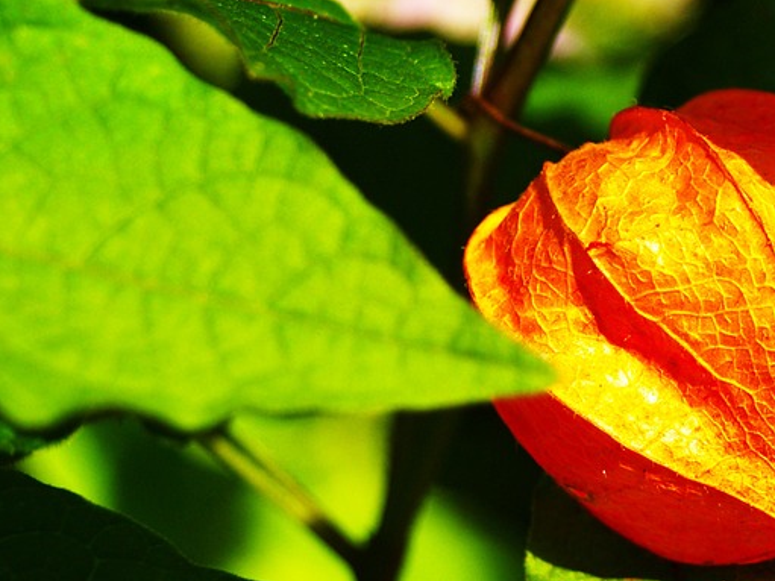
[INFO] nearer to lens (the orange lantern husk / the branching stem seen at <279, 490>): orange lantern husk
